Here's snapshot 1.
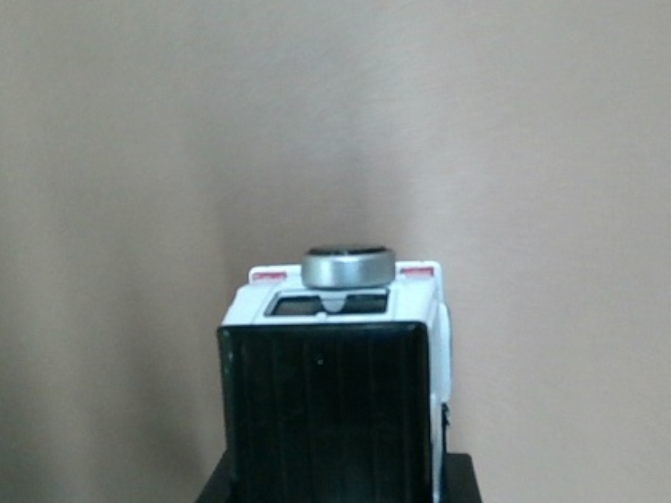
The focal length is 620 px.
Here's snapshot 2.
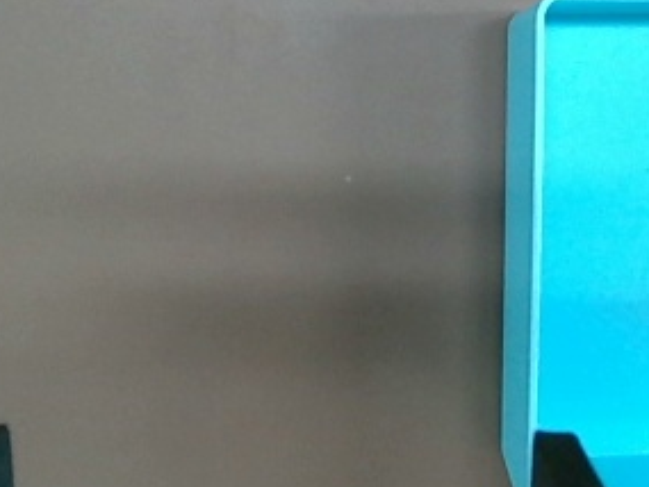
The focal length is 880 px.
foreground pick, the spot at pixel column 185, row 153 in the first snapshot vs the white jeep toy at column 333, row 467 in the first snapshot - The white jeep toy at column 333, row 467 in the first snapshot.
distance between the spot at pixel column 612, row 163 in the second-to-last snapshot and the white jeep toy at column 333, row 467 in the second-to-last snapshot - 16.9 cm.
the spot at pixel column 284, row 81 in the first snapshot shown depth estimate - 23.1 cm.
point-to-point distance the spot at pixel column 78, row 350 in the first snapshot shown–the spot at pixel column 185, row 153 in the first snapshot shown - 8.4 cm.
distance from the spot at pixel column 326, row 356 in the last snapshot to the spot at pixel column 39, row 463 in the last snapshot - 20.1 cm.
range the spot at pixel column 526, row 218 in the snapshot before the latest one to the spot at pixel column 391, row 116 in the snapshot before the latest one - 6.5 cm.
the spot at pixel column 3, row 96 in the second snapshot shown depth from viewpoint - 54.3 cm.
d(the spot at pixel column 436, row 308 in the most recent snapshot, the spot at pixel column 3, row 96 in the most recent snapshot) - 30.6 cm.
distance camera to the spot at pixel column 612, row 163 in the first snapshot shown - 23.0 cm.
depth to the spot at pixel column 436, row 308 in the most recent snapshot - 58.6 cm.
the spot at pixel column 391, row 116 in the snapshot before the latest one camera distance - 23.1 cm.
